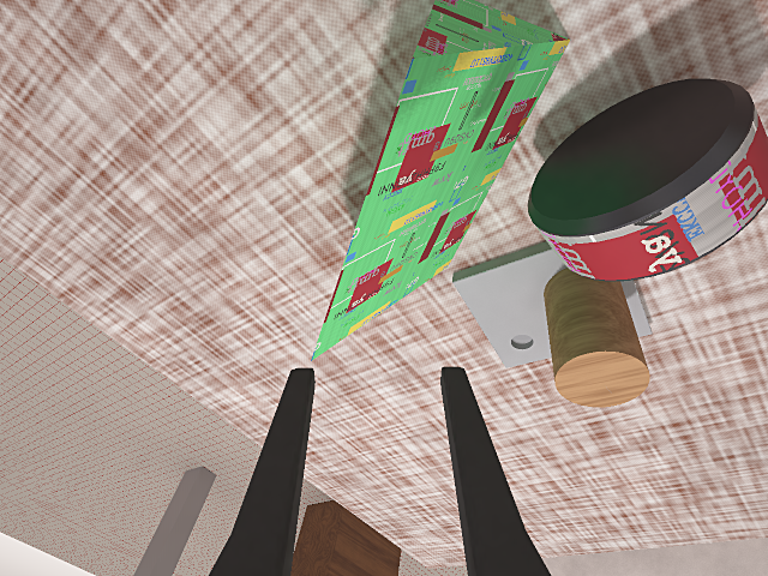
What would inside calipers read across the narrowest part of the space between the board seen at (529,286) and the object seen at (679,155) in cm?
about 2.3cm
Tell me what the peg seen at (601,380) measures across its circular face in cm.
about 4.3cm
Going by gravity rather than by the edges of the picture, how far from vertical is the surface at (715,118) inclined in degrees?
about 0 deg
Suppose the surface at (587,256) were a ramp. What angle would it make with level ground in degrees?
about 39 deg
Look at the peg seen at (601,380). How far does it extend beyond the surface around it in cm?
about 6.5cm
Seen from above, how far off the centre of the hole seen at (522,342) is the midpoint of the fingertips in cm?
about 14.4cm
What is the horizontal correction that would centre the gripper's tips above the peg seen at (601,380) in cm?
about 12.4cm
